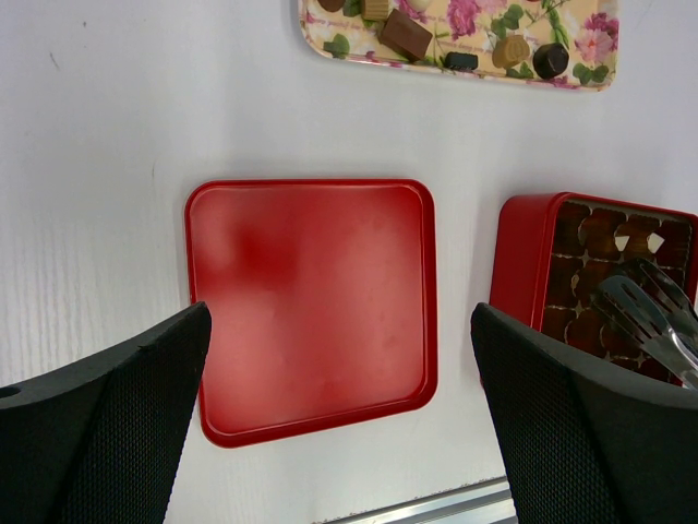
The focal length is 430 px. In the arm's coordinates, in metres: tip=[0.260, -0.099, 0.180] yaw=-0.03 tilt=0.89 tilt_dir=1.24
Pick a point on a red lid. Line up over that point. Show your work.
Red lid: at (313, 272)
Where the gripper would land: (262, 280)
Gap right in the image ≈ 0.037 m
Gap up in the image ≈ 0.005 m
Image right, in the arm's axes = (cos(yaw), sin(yaw)) = (cos(-0.03), sin(-0.03)) = (1.000, -0.030)
Image up, in the arm's axes = (-sin(yaw), cos(yaw)) = (0.030, 1.000)
Move = gap right × image right + gap up × image up = 0.037 × (1.000, -0.030) + 0.005 × (0.030, 1.000) = (0.037, 0.004) m
Target = tip + move = (0.260, -0.099) + (0.037, 0.004) = (0.297, -0.095) m
Length of the move = √(0.037² + 0.004²) = 0.037 m
Already lined up (within 0.02 m)? 0.037 ≥ 0.02, so no
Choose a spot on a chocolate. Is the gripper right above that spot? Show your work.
Chocolate: at (404, 35)
Where the gripper would land: (262, 280)
Gap right in the image ≈ 0.099 m
Gap up in the image ≈ 0.177 m
Image right, in the arm's axes = (cos(yaw), sin(yaw)) = (cos(-0.03), sin(-0.03)) = (1.000, -0.030)
Image up, in the arm's axes = (-sin(yaw), cos(yaw)) = (0.030, 1.000)
Move = gap right × image right + gap up × image up = 0.099 × (1.000, -0.030) + 0.177 × (0.030, 1.000) = (0.104, 0.174) m
Target = tip + move = (0.260, -0.099) + (0.104, 0.174) = (0.364, 0.075) m
Length of the move = √(0.104² + 0.174²) = 0.203 m
Lined up (within 0.02 m)? 0.203 ≥ 0.02, so no
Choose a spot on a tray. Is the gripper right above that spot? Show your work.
Tray: at (461, 24)
Where the gripper would land: (262, 280)
Gap right in the image ≈ 0.157 m
Gap up in the image ≈ 0.201 m
Image right, in the arm's axes = (cos(yaw), sin(yaw)) = (cos(-0.03), sin(-0.03)) = (1.000, -0.030)
Image up, in the arm's axes = (-sin(yaw), cos(yaw)) = (0.030, 1.000)
Move = gap right × image right + gap up × image up = 0.157 × (1.000, -0.030) + 0.201 × (0.030, 1.000) = (0.163, 0.196) m
Target = tip + move = (0.260, -0.099) + (0.163, 0.196) = (0.423, 0.097) m
Length of the move = √(0.163² + 0.196²) = 0.255 m
Lined up (within 0.02 m)? 0.255 ≥ 0.02, so no
